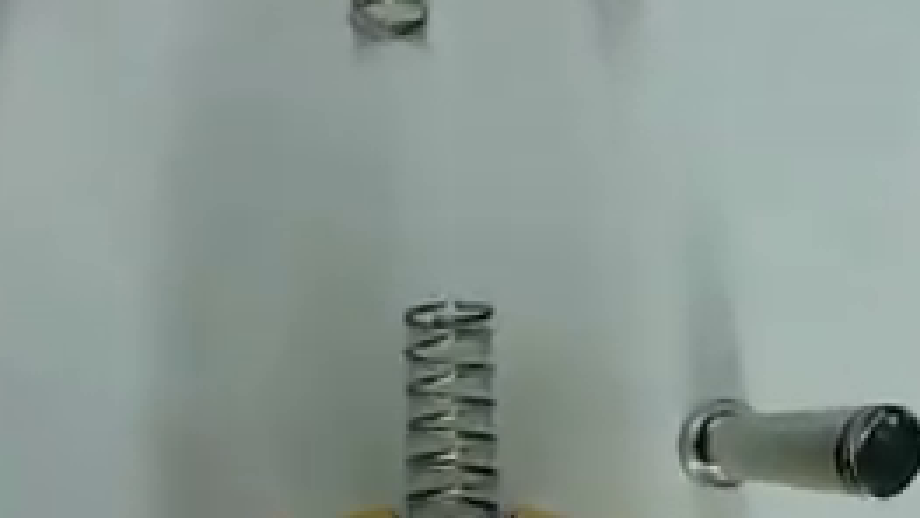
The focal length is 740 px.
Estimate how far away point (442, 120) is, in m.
0.15
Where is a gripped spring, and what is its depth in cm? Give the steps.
Location: (453, 400)
Edge pixels: (407, 451), (494, 451)
Apparent size = 494 - 407 = 87 px
Physical size ~ 1.5 cm
Depth = focal length * physical size / apparent size = 740 * 1.5 / 87 = 12.8 cm
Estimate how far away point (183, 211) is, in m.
0.14
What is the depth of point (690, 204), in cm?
13.9
